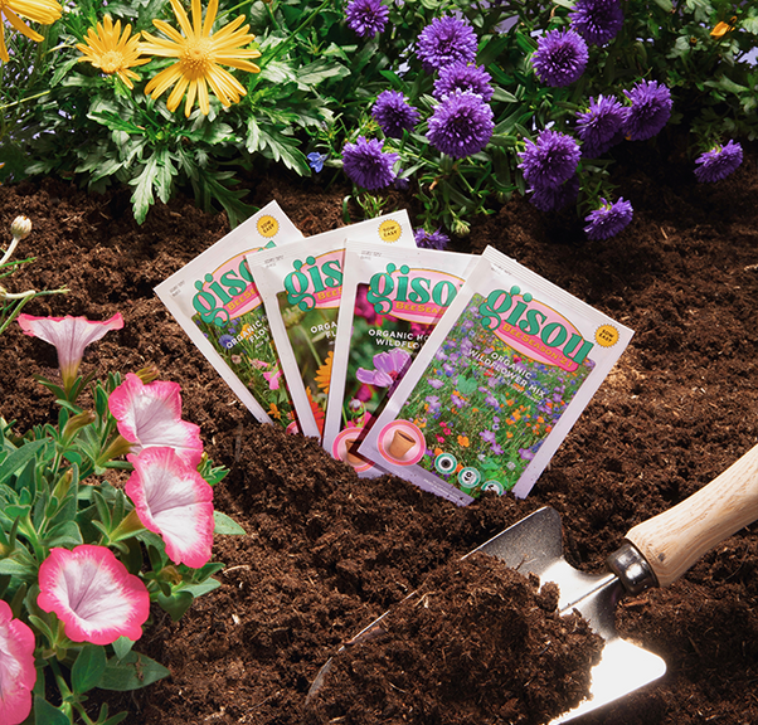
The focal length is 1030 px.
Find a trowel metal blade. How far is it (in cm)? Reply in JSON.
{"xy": [582, 597], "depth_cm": 48.5}
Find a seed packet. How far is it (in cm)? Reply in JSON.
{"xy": [494, 385], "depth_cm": 53.9}
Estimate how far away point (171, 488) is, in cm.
36.5
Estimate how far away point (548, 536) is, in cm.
49.8
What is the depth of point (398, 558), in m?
0.493
